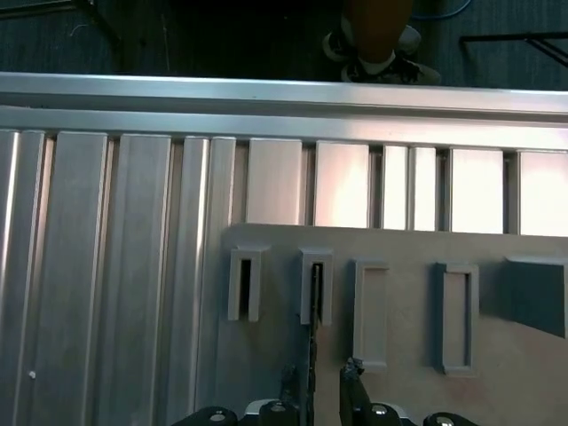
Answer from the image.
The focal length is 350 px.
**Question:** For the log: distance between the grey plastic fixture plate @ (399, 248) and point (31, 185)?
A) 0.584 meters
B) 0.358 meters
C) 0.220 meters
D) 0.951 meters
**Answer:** C

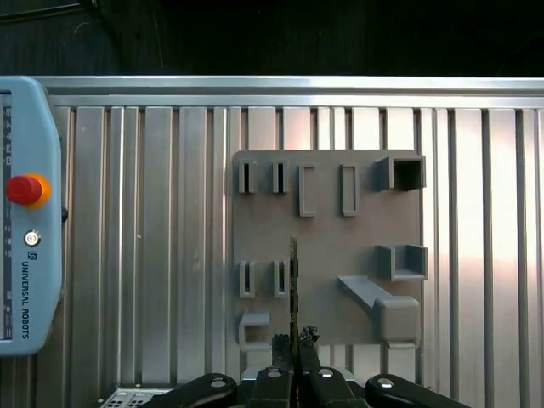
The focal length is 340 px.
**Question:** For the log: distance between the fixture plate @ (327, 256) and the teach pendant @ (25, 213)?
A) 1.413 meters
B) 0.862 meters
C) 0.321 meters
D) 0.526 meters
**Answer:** C

